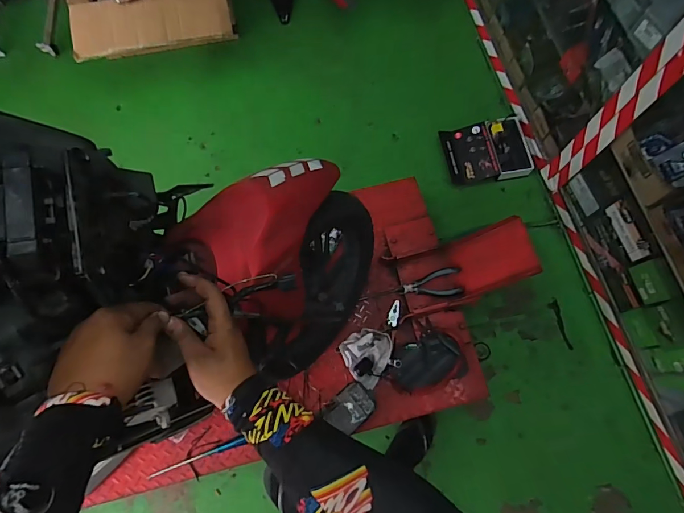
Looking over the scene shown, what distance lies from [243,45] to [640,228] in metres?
1.609

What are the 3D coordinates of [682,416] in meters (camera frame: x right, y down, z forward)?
(0.952, 0.447, 1.155)

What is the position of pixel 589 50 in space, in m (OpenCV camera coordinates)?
(0.724, -0.601, 1.205)

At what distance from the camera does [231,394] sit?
0.444m

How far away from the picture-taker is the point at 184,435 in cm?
111.7

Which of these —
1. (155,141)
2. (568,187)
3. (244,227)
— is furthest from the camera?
(155,141)

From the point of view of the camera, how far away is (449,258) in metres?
1.223

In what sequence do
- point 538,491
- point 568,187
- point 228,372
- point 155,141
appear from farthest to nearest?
point 155,141, point 568,187, point 538,491, point 228,372

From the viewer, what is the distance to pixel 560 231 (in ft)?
4.719

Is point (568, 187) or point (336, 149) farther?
point (336, 149)

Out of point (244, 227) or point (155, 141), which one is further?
point (155, 141)

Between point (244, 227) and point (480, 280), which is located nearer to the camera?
point (244, 227)

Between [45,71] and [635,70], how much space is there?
6.813 ft

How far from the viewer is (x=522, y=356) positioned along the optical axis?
4.343 feet

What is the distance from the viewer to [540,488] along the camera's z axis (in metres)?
1.211

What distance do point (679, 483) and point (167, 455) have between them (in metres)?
1.462

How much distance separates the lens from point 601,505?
1.217 m

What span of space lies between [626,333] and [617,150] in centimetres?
55.6

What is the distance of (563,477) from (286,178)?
1.216 meters

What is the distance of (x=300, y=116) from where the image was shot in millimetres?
1591

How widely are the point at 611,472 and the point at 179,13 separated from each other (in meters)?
2.033

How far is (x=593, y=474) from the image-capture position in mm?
1232

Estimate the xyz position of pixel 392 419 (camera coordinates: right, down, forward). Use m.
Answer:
(0.135, 0.436, 1.103)
